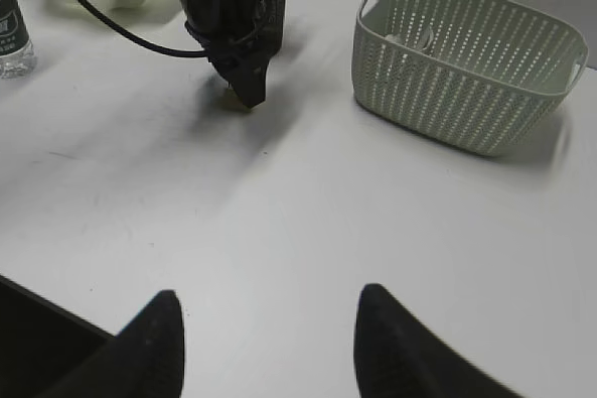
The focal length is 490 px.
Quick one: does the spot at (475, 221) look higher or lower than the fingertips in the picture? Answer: higher
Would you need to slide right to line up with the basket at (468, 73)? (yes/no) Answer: yes
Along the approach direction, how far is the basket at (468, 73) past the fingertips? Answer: 0.335 meters
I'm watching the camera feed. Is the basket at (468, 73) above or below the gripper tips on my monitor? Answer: above
